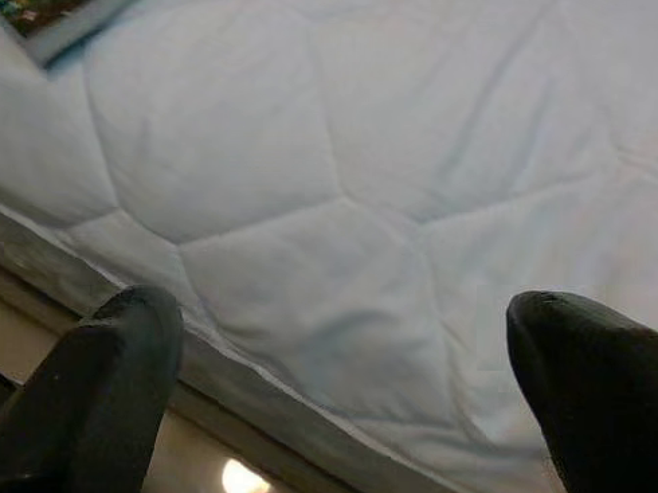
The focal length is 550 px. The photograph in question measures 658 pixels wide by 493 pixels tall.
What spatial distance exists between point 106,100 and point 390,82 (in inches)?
5.37

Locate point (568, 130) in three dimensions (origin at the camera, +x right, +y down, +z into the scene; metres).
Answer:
(0.101, -0.049, 0.237)

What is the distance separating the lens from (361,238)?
0.235 metres

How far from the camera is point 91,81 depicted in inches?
10.45

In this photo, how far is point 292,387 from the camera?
273 mm

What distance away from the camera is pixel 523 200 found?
230 mm

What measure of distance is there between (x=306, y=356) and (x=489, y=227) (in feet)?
0.327

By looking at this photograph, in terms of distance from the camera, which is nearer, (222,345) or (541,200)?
(541,200)

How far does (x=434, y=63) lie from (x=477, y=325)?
118 mm

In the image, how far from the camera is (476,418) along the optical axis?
230 mm

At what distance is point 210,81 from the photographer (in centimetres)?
25.4

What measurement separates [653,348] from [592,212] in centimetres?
16.7

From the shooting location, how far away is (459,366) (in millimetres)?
227

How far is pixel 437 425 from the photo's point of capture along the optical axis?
0.241 meters

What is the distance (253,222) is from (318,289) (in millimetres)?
43

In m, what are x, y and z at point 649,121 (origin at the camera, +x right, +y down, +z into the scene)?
(0.134, -0.052, 0.236)

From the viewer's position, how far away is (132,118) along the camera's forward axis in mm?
259

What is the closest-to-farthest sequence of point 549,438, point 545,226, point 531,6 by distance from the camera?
point 549,438 → point 545,226 → point 531,6

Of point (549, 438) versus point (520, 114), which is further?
point (520, 114)

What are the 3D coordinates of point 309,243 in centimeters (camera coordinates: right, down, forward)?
(-0.9, -0.1, 24.0)

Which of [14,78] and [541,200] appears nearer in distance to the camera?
[541,200]

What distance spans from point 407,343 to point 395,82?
0.115 metres

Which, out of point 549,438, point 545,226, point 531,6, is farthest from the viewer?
point 531,6
